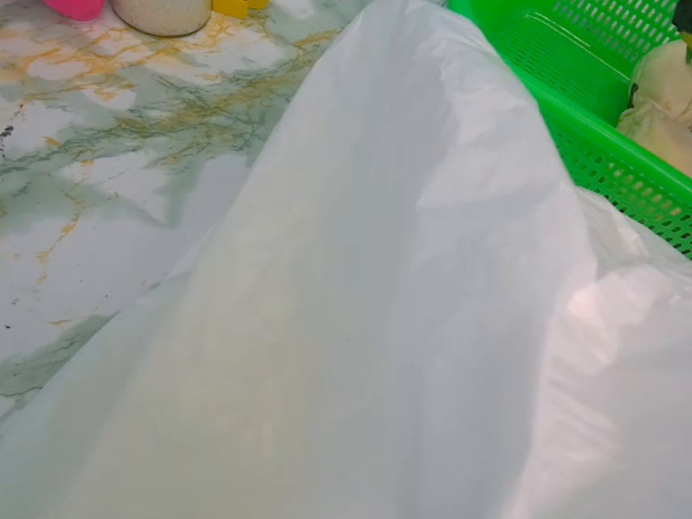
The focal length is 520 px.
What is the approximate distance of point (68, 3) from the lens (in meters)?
0.340

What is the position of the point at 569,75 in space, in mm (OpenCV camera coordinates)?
(208, -159, 465)

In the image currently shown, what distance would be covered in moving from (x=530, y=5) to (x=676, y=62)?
0.463 feet

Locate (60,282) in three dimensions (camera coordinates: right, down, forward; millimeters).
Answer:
(-141, 10, 280)

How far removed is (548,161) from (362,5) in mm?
376

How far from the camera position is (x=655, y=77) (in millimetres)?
412

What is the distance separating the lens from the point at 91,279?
0.284 metres

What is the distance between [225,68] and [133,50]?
5.8 centimetres

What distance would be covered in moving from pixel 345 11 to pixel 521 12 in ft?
0.567

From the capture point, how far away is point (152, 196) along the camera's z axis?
31.3 cm

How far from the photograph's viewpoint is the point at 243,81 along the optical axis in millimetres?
369

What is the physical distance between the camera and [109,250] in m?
0.293

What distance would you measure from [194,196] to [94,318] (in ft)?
0.278

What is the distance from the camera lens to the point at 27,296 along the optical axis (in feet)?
0.895

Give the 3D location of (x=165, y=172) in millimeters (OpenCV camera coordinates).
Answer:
(-104, -49, 322)

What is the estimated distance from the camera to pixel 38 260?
11.10 inches

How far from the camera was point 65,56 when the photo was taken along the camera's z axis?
0.342m
